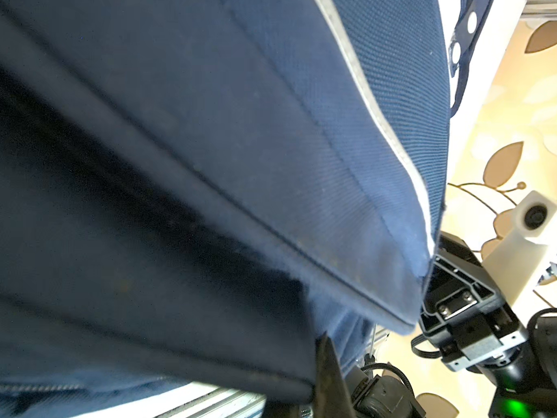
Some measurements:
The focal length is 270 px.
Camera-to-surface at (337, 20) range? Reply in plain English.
About 0.063 m.
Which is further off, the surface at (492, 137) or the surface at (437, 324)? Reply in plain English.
Probably the surface at (492, 137).
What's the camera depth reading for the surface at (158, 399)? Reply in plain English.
About 0.249 m from the camera.
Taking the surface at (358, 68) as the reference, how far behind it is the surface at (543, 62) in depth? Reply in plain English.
0.449 m, approximately.
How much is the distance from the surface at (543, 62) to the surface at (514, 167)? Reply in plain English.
Best guess: 0.225 m.
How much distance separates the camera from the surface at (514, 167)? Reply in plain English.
It's roughly 0.545 m from the lens.
